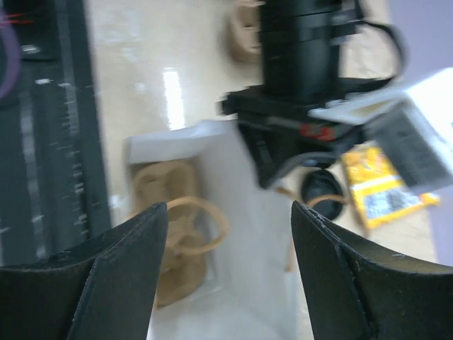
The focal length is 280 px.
Measured left/right from the fingertips, the black lid located at (320, 182) sits 17.7 centimeters to the right.
For the fingertips to be even with the black lid located at (320, 182), the arm must advance 26.3 centimeters.
